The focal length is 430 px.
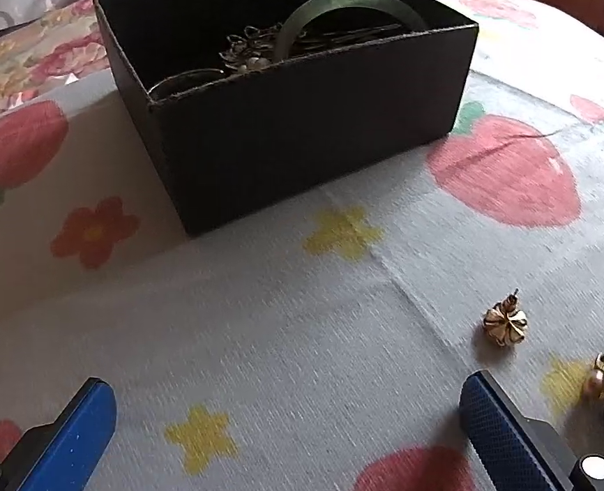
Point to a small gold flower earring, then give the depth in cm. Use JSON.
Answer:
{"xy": [504, 326], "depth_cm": 12.1}

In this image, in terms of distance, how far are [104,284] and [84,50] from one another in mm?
949

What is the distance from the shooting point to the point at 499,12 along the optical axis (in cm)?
29.8

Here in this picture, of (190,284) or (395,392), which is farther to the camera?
(190,284)

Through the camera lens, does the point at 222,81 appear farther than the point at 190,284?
No

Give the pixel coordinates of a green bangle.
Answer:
[344,1]

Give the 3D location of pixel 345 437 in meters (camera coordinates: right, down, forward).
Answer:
(0.012, 0.051, 0.107)

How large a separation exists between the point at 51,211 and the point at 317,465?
0.14 metres

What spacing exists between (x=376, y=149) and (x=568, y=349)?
0.338ft

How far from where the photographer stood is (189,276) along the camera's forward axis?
13.8 centimetres

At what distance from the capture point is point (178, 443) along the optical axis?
10.5 cm

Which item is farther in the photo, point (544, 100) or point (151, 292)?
point (544, 100)

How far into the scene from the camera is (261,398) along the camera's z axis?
0.372ft

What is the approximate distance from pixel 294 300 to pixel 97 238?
78 millimetres

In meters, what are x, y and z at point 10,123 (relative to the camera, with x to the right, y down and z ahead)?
(-0.166, -0.072, 0.198)

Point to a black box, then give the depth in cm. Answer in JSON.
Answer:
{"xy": [290, 113], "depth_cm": 12.8}

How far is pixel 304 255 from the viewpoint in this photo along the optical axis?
0.470ft

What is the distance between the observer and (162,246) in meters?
0.14

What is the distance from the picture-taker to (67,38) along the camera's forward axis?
88.6 centimetres

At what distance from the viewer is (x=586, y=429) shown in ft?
0.34
